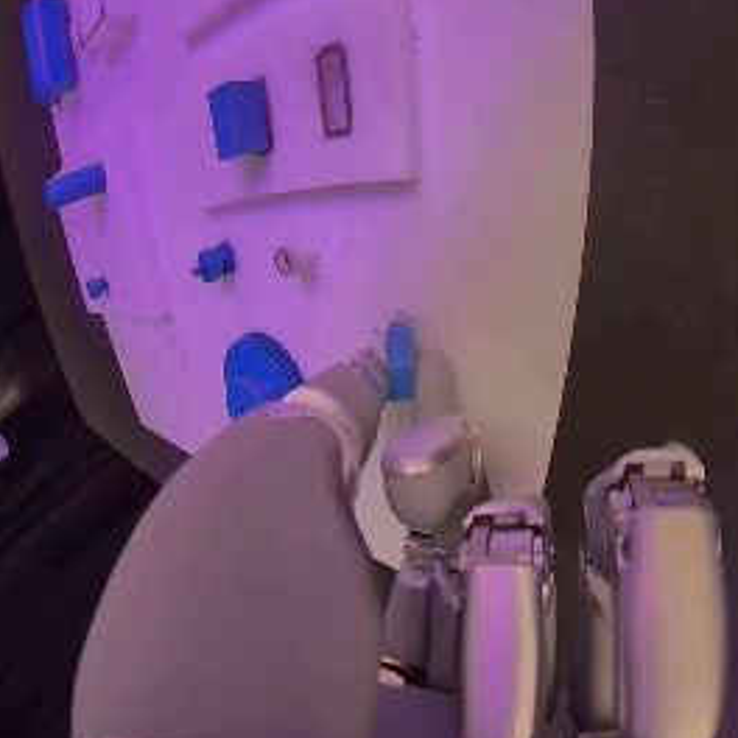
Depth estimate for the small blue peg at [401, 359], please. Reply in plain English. The small blue peg at [401, 359] is at a depth of 14.1 cm.
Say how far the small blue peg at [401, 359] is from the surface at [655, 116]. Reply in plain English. Straight-line distance, the small blue peg at [401, 359] to the surface at [655, 116]: 10.5 cm.
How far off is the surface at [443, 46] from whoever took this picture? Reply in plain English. The distance between the lens and the surface at [443, 46] is 10.5 cm.
